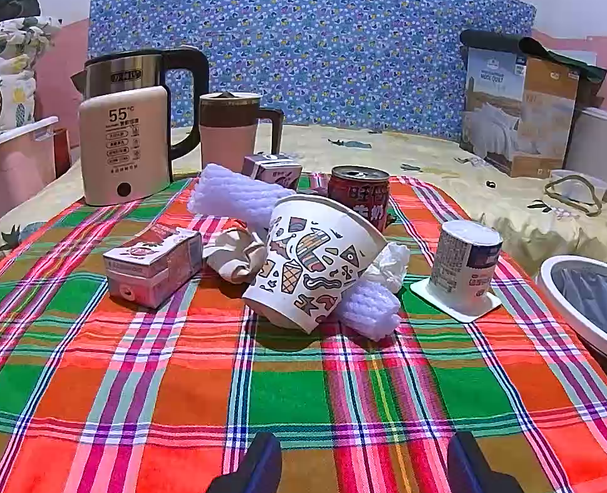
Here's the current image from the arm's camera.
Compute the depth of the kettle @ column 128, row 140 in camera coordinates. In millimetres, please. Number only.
482
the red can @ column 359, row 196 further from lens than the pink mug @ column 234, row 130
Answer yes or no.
no
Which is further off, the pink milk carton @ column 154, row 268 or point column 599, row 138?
point column 599, row 138
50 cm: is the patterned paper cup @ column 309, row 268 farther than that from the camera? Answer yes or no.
no
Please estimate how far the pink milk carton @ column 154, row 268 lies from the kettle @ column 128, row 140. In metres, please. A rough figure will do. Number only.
0.31
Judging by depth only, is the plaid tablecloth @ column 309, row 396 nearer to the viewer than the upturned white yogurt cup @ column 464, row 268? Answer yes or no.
yes
